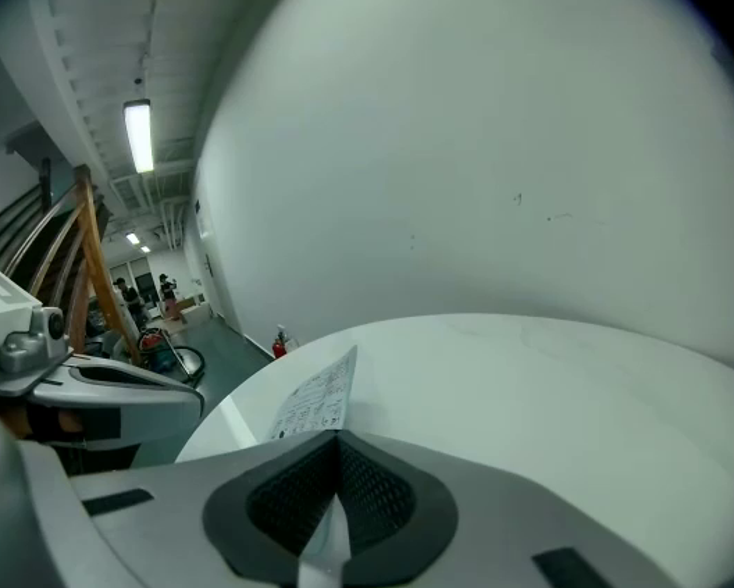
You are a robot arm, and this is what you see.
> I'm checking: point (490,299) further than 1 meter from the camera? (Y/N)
N
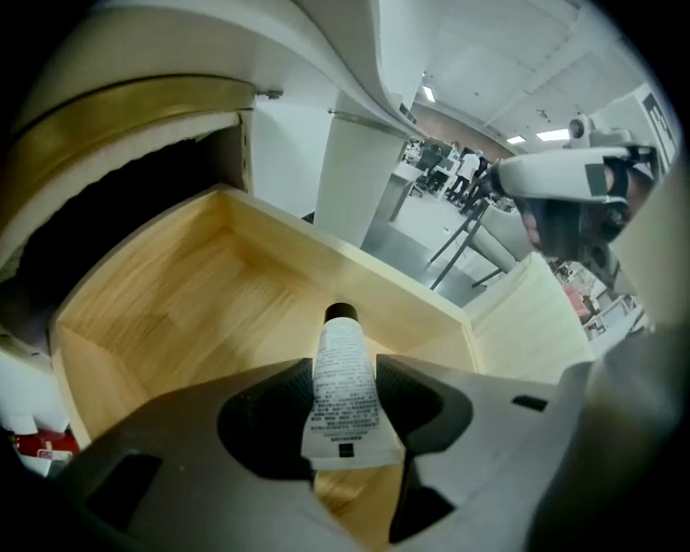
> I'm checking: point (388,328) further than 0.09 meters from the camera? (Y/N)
Y
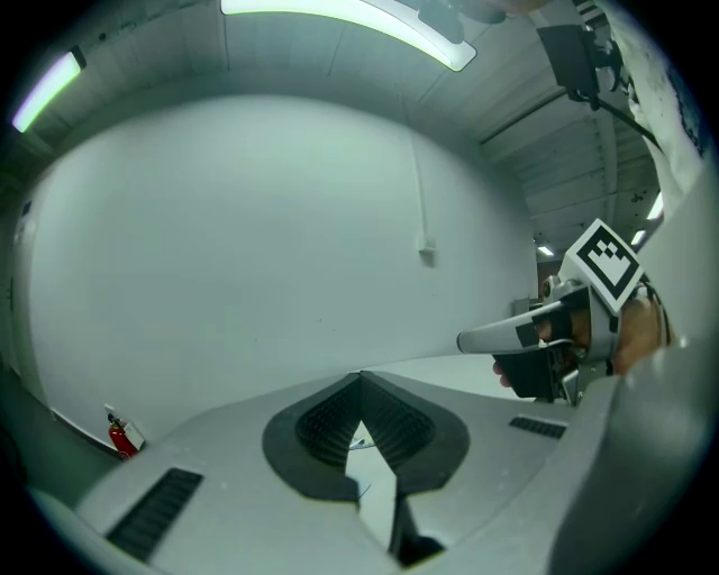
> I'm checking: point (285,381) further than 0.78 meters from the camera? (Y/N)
N
